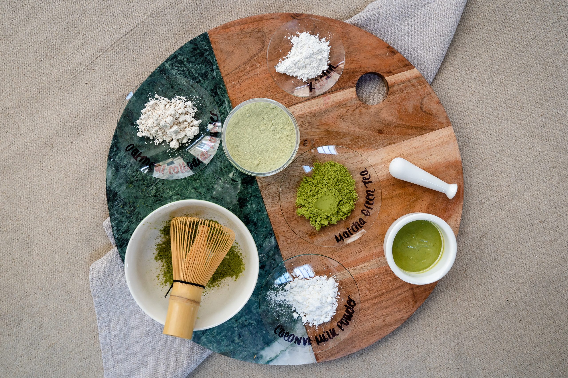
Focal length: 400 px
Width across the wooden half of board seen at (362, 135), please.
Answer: 18.0 centimetres or so.
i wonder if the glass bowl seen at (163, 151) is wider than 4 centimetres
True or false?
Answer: True.
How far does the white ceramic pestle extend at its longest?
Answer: It's about 6.3 centimetres long.
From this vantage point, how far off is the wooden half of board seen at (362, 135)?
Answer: I'd estimate 36.3 centimetres.
